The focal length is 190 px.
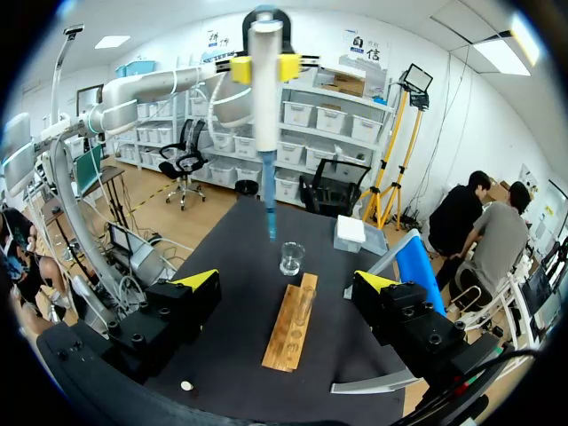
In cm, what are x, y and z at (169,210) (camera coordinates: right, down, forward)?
(-136.6, 3.0, 186.7)

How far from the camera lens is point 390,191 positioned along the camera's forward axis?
221.7cm

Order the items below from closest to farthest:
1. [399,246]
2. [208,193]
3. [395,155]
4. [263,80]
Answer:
1. [263,80]
2. [399,246]
3. [395,155]
4. [208,193]

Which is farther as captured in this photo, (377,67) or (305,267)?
(377,67)

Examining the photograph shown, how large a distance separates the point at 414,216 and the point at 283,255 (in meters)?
2.624

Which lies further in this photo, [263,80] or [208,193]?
[208,193]

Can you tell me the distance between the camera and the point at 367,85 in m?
1.721

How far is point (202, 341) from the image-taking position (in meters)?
0.321

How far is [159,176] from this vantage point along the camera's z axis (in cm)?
251.9

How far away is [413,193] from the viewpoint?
2192mm

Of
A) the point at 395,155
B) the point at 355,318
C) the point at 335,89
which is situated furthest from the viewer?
the point at 395,155

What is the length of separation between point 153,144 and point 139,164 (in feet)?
2.285

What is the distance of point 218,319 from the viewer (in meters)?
0.382

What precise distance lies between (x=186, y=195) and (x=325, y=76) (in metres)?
2.227

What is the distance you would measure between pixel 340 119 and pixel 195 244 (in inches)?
70.10

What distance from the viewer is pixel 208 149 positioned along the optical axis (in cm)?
211.7

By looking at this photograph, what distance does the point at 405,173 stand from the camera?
210.2 centimetres

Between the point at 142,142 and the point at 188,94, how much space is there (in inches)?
54.99

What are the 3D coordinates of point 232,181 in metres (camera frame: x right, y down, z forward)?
(-0.692, -0.332, 2.242)

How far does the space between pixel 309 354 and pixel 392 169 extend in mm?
2352

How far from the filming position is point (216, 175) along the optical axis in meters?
2.195

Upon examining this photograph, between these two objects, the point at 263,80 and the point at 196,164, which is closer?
the point at 263,80

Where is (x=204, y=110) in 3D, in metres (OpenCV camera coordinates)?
(-0.965, -1.132, 1.807)
